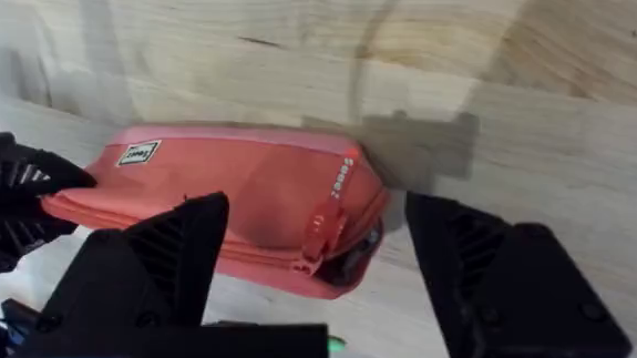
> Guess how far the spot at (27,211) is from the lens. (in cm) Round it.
27
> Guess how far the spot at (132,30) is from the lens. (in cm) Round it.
30
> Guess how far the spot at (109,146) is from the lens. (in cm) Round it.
31
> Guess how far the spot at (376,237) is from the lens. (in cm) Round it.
25
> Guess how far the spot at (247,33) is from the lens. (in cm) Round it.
27
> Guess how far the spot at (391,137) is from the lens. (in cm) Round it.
26
